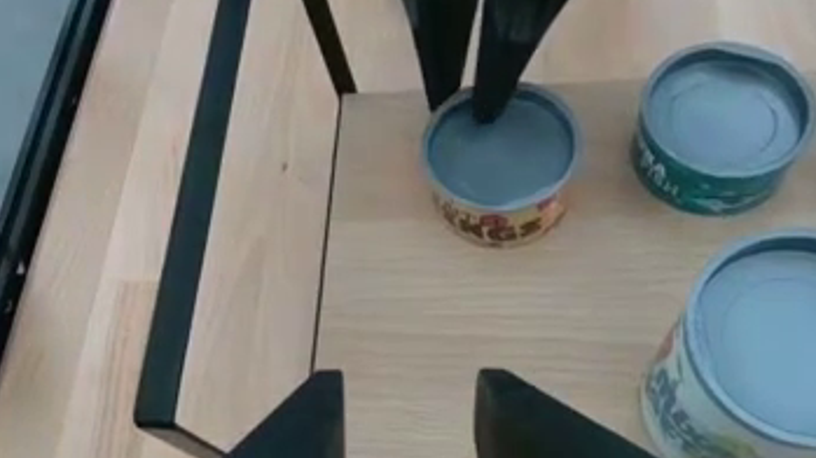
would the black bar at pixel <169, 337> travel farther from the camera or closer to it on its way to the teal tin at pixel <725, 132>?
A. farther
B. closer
A
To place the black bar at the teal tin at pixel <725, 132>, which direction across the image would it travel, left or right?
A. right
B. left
A
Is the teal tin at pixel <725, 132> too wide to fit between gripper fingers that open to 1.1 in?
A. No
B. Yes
B
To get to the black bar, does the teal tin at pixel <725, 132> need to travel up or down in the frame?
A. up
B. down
B
